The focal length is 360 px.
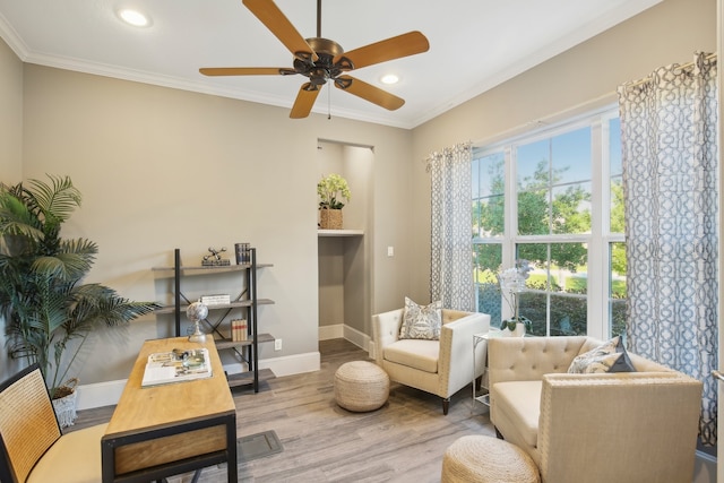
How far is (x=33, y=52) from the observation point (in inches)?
110

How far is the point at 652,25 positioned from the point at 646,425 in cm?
230

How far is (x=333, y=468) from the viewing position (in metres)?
2.20

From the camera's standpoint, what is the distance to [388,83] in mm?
3359

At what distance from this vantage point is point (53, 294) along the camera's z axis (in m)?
2.69

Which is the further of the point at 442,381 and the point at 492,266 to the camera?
the point at 492,266

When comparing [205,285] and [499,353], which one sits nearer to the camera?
[499,353]

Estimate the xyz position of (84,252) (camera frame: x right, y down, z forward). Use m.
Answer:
(-2.21, 0.09, 2.84)

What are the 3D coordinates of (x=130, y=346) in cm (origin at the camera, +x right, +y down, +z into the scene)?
(-205, 93, 317)

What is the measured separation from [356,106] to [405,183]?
113 centimetres

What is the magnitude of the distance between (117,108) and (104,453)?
300 cm

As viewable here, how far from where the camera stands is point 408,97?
3.73m

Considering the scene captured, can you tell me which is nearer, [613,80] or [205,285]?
[613,80]

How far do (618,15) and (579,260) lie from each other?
1678mm

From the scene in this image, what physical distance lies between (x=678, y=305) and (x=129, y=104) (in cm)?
429

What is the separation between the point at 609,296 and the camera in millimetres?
2566

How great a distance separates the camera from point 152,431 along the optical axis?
4.04 feet

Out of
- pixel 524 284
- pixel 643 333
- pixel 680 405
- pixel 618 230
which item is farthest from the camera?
pixel 524 284

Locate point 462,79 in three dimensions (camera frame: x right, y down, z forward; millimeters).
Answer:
(937, -1514, 3336)

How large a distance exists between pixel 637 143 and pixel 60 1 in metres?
3.69

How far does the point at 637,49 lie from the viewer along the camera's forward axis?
89.2 inches

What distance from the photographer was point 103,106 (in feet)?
10.1

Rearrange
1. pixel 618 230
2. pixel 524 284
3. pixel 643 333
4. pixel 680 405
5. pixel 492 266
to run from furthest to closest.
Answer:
1. pixel 492 266
2. pixel 524 284
3. pixel 618 230
4. pixel 643 333
5. pixel 680 405
